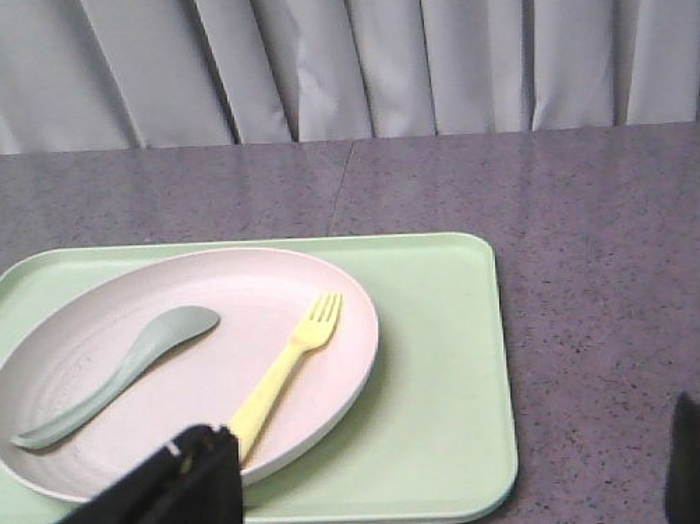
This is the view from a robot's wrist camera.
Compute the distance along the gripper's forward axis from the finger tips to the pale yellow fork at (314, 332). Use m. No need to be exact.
Approx. 0.31m.
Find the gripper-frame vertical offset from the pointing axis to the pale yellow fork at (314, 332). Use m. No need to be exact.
Down: 0.12m.
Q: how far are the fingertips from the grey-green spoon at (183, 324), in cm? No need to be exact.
Approx. 38cm.
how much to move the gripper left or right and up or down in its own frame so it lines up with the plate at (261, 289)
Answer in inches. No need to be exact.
Left: 5in, down: 4in.
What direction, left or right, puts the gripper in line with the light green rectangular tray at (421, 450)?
Left.
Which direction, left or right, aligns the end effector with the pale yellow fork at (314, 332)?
Left.
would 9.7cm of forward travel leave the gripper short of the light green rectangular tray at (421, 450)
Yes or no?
Yes.
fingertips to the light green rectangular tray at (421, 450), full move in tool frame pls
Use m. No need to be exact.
Left: 0.01m, down: 0.15m, forward: 0.22m.
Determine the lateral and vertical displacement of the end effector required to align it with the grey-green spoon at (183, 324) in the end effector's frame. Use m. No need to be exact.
Left: 0.17m, down: 0.12m.
